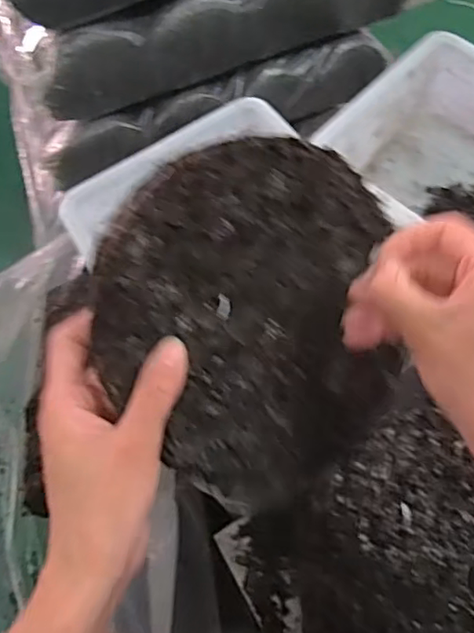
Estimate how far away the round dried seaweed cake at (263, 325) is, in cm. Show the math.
Edges: (245, 136), (245, 513)
Physical size ≈ 22.3 cm
Apparent size = 513 − 136 = 377 px
Focal length ≈ 600 px
Depth = focal length × physical size / apparent size = 600 × 22.3 / 377 = 35.5 cm
